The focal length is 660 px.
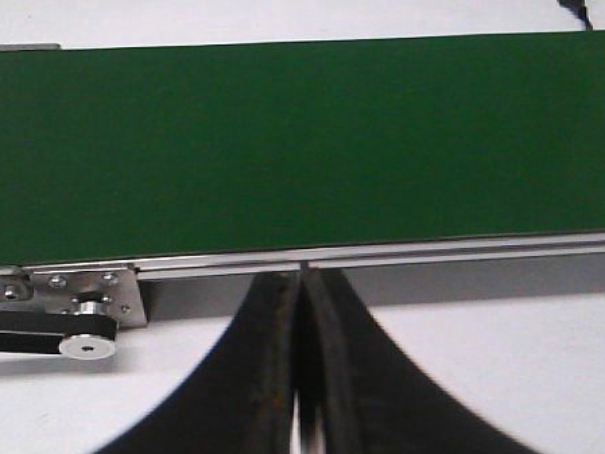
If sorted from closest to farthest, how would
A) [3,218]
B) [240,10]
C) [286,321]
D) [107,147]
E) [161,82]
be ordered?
[286,321] → [3,218] → [107,147] → [161,82] → [240,10]

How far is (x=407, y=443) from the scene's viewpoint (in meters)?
0.067

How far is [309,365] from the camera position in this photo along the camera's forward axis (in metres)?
0.104

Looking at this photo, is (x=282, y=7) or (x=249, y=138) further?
(x=282, y=7)

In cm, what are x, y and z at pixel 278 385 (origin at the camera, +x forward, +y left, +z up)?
(7.9, 0.3, -1.8)

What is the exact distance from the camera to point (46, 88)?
38.1 cm

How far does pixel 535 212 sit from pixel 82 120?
252 mm

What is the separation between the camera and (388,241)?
335 millimetres

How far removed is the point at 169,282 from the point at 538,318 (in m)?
0.216

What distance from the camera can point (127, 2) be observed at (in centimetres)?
52.3

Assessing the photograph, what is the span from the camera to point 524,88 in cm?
39.4

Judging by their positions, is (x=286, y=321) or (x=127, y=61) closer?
(x=286, y=321)

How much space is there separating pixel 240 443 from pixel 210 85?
1.116 feet

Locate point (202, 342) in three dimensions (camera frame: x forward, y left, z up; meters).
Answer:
(0.377, 0.056, -0.064)

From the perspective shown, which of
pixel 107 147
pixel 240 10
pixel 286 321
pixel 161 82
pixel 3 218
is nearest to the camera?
pixel 286 321

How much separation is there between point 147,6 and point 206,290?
26.1cm

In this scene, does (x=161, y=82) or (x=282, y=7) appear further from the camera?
(x=282, y=7)

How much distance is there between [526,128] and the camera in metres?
0.378

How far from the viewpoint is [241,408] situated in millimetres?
73

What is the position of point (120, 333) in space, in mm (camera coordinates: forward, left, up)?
(376, 101, -59)

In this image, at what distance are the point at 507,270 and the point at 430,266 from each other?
0.152 feet

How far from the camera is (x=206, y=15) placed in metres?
0.520

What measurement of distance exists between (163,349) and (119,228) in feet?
0.260
